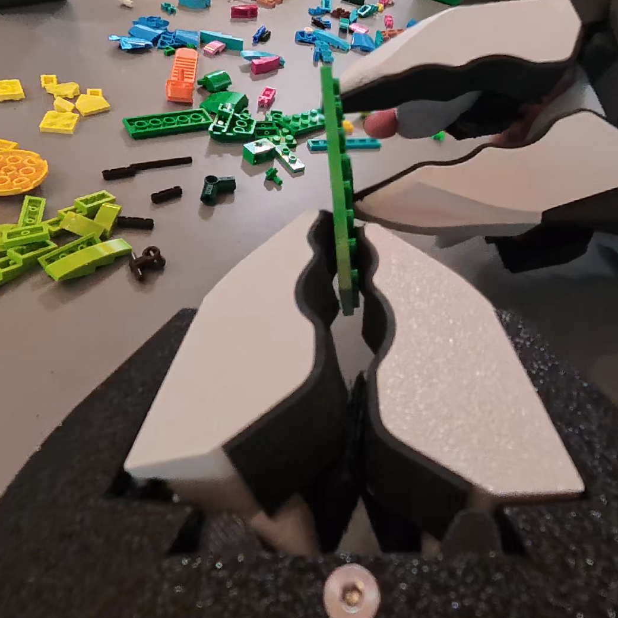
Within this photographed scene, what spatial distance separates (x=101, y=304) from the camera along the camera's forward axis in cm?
19.9

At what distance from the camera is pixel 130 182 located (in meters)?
0.25

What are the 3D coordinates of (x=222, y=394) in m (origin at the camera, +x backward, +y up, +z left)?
(-0.079, -0.013, 0.013)

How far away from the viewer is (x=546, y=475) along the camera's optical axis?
0.214ft

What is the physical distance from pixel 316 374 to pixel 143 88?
291mm

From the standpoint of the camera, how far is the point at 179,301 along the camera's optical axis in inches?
8.09

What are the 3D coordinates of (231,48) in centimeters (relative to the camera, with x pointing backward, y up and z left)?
(-35.6, 20.1, 5.9)

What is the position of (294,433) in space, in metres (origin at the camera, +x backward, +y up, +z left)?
(-0.073, -0.018, 0.002)

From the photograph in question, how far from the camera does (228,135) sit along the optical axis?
27.4 centimetres

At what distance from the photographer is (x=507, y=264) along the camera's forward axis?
179mm

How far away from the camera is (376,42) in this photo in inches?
15.43

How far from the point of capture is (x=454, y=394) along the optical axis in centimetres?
7.7

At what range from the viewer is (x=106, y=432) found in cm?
7.4
